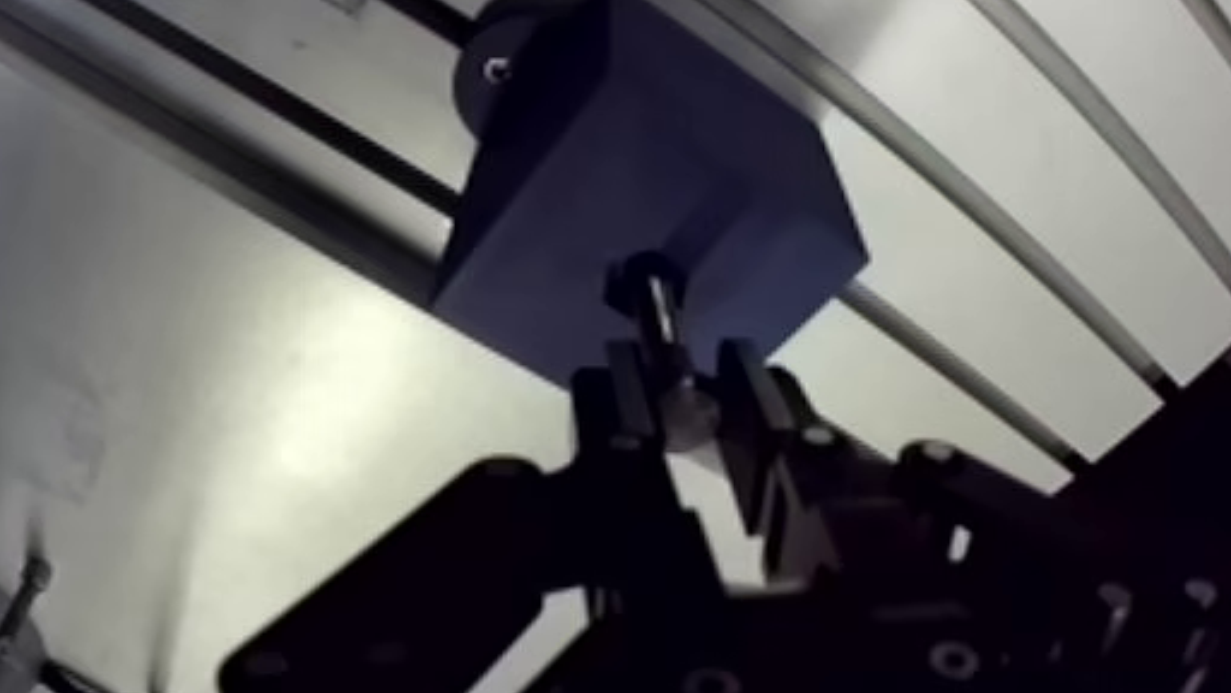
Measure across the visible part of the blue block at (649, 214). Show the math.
Real size ≈ 9.2 cm
Edge pixels: (539, 371), (746, 78)
Size in pixels = √((746 - 539)² + (371 - 78)²) = 359 px
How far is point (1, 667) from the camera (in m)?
0.433
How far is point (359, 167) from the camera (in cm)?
28.1
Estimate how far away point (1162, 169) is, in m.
0.252
